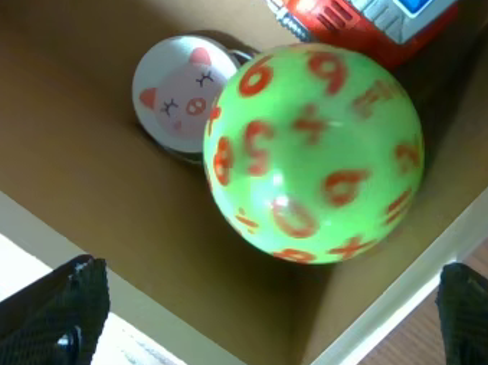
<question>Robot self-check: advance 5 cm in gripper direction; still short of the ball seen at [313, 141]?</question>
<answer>No.</answer>
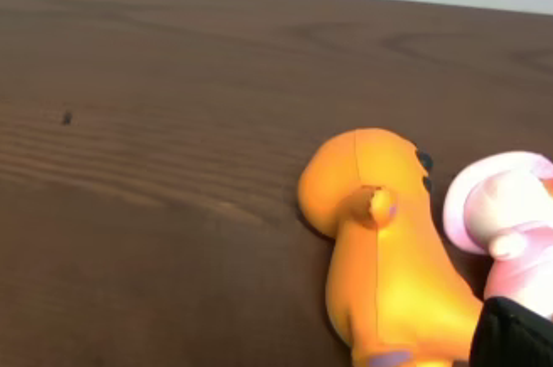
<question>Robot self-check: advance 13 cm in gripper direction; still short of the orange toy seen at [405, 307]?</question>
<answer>No.</answer>
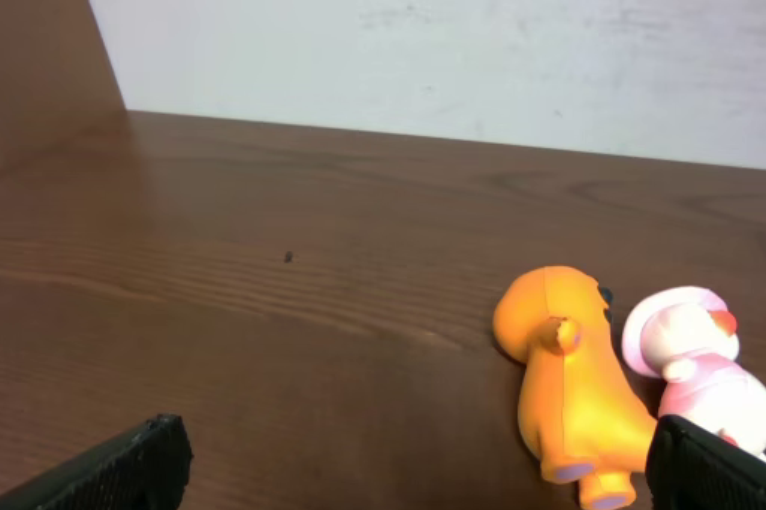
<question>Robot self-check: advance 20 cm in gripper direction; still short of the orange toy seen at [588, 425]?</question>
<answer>No.</answer>
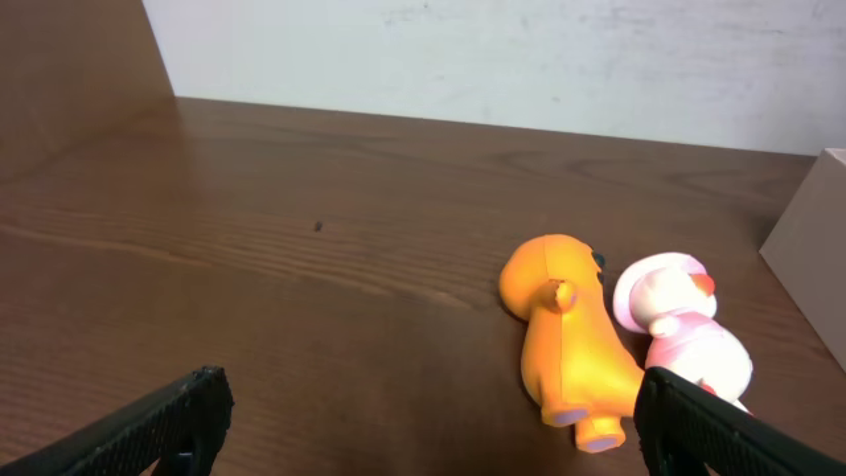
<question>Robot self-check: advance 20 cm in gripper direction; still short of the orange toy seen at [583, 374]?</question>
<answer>No.</answer>
